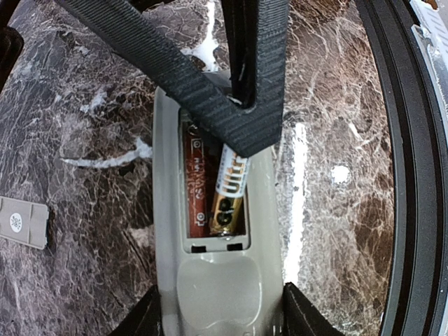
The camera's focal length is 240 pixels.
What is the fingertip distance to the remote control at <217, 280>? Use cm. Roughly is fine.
2 cm

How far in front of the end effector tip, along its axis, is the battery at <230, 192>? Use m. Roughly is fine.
0.01 m

